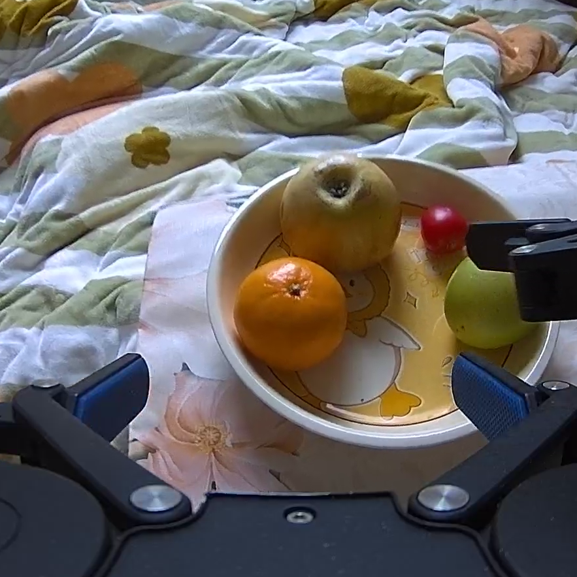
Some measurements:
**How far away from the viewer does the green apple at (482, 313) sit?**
Approximately 23.1 centimeters.

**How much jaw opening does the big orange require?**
Approximately 5.5 centimeters.

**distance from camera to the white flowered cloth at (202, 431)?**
23.9 centimeters.

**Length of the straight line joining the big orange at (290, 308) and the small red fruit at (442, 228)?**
Best guess: 11.8 centimeters.

